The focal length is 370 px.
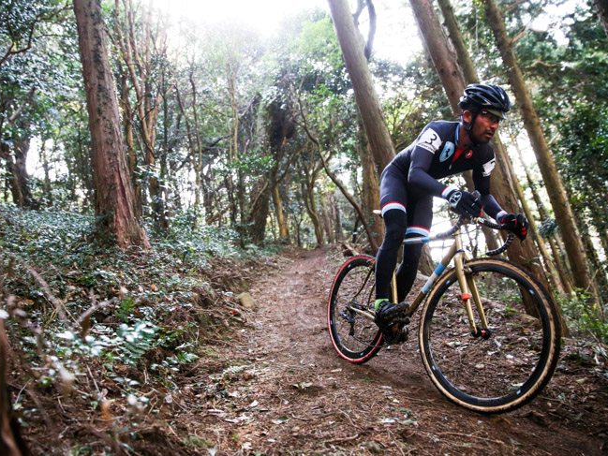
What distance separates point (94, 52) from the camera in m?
5.88

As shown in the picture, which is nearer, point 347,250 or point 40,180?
point 347,250

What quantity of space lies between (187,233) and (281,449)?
660cm

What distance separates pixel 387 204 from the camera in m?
3.15

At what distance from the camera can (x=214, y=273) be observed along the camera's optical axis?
6619 millimetres

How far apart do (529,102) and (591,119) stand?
3301 millimetres

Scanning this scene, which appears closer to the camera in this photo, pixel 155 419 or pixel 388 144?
pixel 155 419

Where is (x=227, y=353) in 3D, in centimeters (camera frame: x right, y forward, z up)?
(-80, 377, -130)

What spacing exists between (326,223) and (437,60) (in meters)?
21.1

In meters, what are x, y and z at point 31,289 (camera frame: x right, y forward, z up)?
(-2.49, 3.25, -0.56)

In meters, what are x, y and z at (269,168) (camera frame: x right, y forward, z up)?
(-1.36, 14.22, 2.34)

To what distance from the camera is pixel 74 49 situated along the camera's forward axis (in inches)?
394

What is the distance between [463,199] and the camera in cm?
253

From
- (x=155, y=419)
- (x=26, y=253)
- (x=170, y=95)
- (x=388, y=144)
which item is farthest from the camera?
(x=170, y=95)

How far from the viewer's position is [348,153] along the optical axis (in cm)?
1816

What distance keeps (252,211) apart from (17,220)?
898 cm

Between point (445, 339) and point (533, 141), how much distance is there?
24.8ft

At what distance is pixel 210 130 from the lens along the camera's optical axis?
1749 cm

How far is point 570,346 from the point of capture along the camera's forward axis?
127 inches

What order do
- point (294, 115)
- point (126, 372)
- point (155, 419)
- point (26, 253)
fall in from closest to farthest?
point (155, 419), point (126, 372), point (26, 253), point (294, 115)

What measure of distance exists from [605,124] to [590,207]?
2466 millimetres

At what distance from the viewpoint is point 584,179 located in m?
11.3

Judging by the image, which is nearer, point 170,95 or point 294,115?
point 170,95
